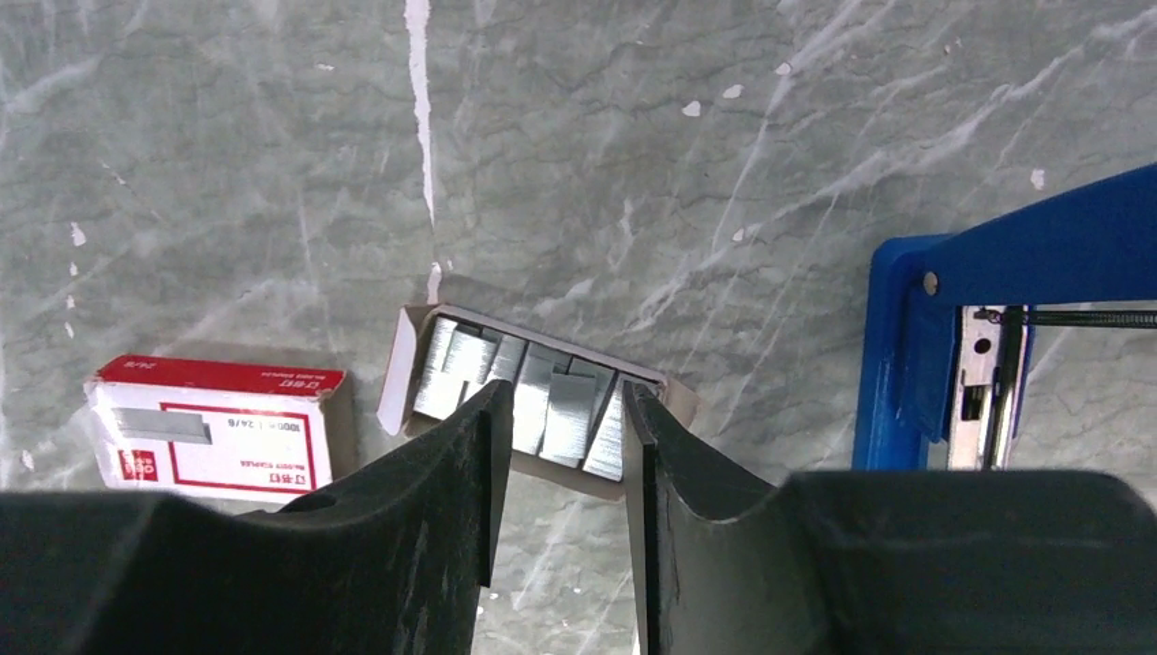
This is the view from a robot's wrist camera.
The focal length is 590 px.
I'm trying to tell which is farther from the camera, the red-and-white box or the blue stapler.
the red-and-white box
